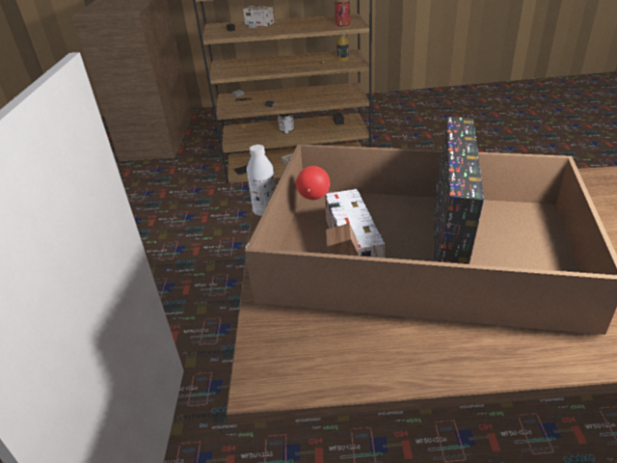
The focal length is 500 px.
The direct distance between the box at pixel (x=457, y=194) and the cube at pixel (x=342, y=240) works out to 0.21 metres.
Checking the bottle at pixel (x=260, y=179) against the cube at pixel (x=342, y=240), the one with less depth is the cube.
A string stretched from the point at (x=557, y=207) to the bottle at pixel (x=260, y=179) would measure 0.66 metres.
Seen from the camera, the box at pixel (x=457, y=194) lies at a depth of 0.78 metres.
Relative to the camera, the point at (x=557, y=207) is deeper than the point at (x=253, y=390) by 0.33 metres.
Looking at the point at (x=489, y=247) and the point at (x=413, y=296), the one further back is the point at (x=489, y=247).
